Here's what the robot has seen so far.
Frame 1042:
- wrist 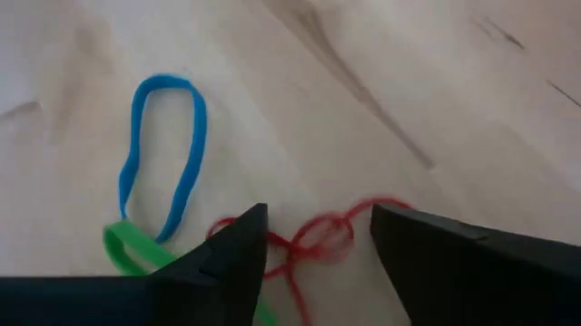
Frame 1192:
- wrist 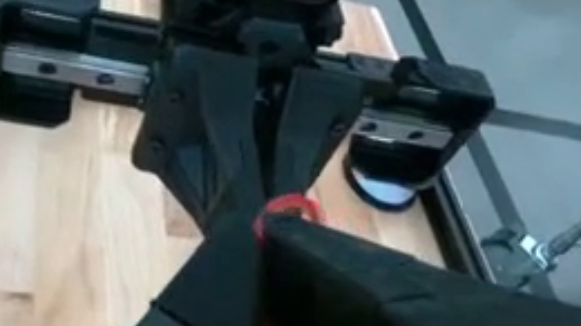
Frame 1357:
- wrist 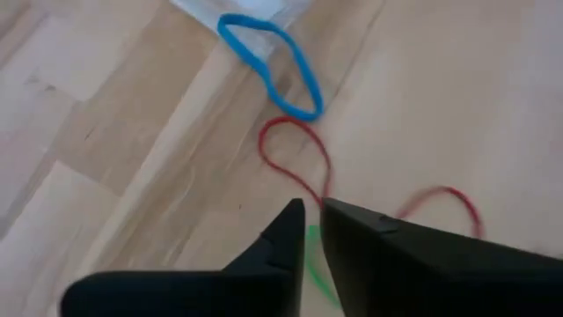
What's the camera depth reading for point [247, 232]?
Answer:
Looks like 15.2 cm.
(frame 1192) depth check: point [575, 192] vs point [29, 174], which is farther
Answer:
I think point [575, 192].
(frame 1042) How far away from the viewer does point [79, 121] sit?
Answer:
13.0 cm from the camera.
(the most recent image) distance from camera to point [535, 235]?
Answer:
That's 15.3 cm.
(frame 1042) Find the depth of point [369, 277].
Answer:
Close to 10.1 cm.
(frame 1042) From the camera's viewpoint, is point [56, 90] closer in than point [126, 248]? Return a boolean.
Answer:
False
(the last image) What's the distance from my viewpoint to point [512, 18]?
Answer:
It's roughly 17.5 cm from the lens.
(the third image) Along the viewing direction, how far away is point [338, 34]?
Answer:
Roughly 17.2 cm from the viewpoint.
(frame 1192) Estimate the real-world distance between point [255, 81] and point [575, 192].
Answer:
I'd say 198.0 cm.
